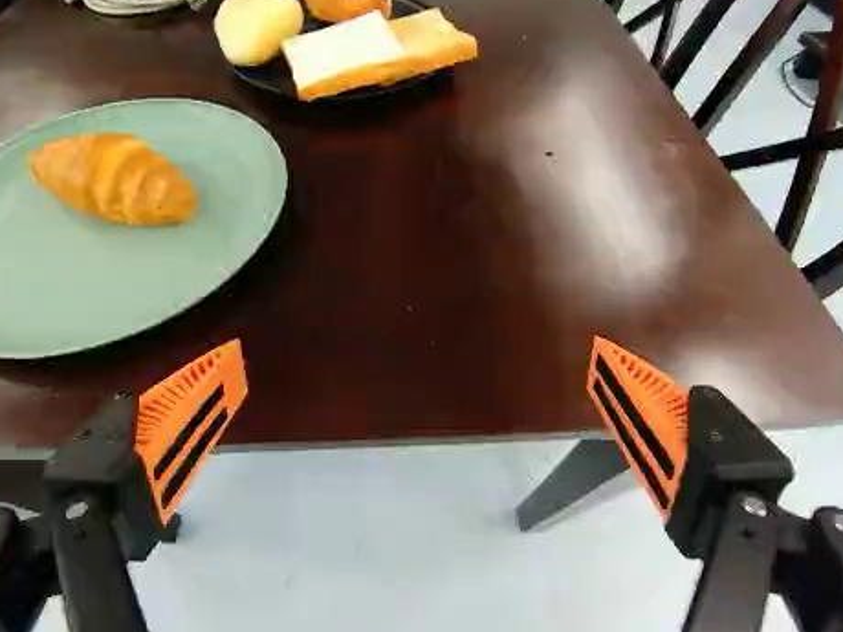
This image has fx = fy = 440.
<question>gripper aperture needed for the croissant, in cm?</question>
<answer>6.7 centimetres</answer>
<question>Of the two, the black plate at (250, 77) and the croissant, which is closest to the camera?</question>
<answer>the croissant</answer>
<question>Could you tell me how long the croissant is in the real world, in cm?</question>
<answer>11.1 centimetres</answer>
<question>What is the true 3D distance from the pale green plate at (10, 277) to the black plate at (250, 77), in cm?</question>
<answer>27.0 centimetres</answer>
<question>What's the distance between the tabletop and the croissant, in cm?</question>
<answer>27.2 centimetres</answer>
